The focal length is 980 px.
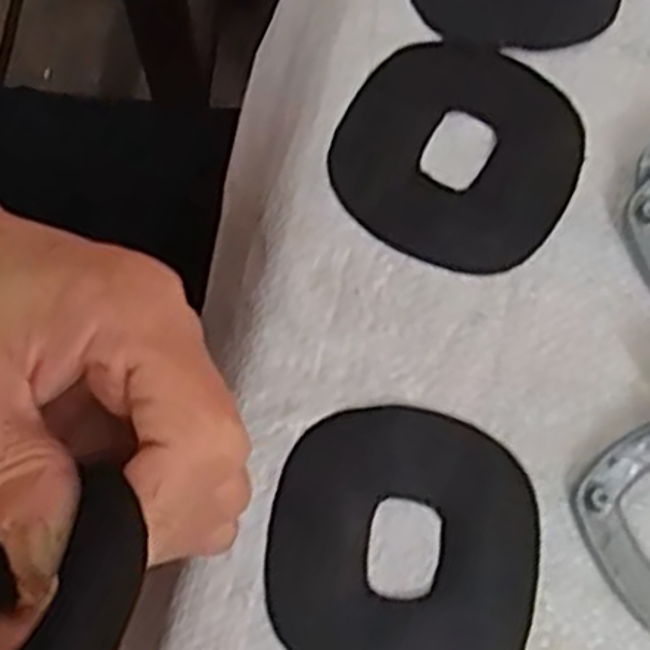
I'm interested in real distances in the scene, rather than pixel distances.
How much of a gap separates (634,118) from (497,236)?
0.07 metres

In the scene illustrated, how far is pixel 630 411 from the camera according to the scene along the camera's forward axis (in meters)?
0.31

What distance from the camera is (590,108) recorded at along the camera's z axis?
0.34 m

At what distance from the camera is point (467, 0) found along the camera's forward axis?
0.35 m

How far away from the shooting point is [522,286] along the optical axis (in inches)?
12.67

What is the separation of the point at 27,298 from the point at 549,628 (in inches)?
7.01

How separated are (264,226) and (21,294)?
13.7 cm

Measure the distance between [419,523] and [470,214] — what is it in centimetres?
10.2

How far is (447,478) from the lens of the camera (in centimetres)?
29.7

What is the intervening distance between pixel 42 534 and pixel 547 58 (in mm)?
244

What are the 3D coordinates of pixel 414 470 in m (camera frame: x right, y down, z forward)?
(0.026, 0.043, 0.295)

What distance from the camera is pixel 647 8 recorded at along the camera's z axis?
0.36m

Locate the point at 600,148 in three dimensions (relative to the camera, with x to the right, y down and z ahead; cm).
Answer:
(9.2, -6.0, 34.2)

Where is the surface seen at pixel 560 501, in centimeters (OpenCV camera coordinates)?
(6.9, 5.2, 29.9)

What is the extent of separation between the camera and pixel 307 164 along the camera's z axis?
334 mm

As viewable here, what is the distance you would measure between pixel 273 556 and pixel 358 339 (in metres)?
0.07

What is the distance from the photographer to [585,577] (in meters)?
0.29

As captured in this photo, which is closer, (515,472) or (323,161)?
(515,472)

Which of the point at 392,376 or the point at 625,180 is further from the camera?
the point at 625,180

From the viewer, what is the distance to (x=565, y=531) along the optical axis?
29.7 cm
